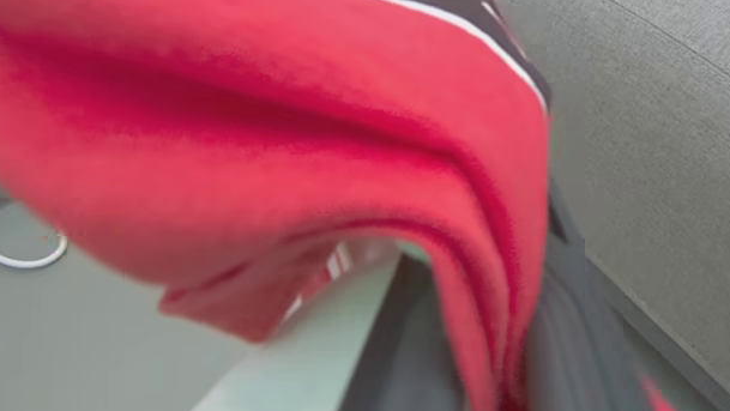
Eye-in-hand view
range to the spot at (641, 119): 370 mm
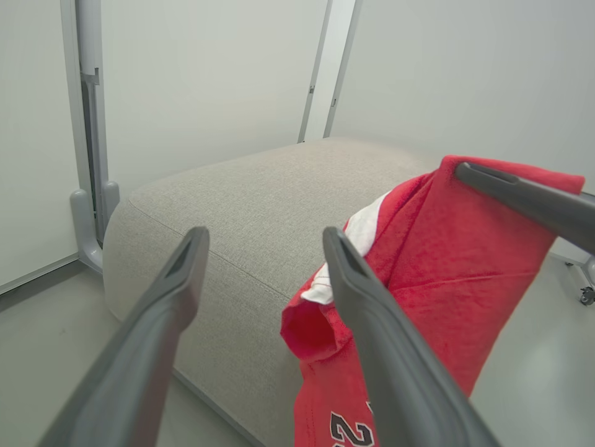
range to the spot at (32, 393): 483 mm
